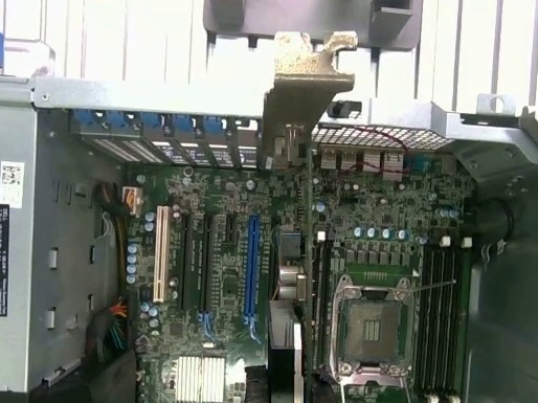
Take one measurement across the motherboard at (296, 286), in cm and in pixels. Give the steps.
Real span ≈ 31.4 cm
Opposite edges: (129, 283), (467, 291)
Apparent span = sqrt((467 - 129)^2 + (291 - 283)^2) = 338 px
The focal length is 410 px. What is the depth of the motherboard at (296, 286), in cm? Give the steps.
Depth = focal length * real span / apparent span = 410 * 31.4 / 338 = 38.1 cm
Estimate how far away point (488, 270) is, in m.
0.365
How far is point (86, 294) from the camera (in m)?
0.313
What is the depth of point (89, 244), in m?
0.315
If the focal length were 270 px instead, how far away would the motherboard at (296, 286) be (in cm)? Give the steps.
Depth = focal length * real span / apparent span = 270 * 31.4 / 338 = 25.1 cm
